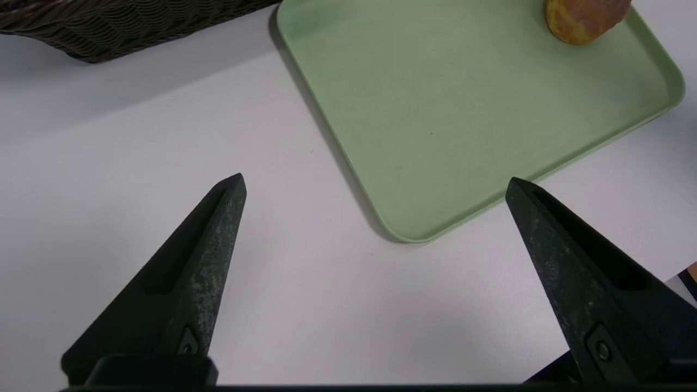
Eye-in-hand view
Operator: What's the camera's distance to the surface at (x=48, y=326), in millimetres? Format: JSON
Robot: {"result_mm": 257}
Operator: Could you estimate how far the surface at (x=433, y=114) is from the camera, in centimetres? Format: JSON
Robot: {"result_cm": 33.9}
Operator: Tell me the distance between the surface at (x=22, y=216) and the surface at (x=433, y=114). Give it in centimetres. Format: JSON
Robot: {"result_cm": 35.7}
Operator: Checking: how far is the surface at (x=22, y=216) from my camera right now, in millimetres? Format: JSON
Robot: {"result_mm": 272}
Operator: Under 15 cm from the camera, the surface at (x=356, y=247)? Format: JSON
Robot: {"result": false}
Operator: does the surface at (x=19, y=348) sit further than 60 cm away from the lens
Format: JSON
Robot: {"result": false}
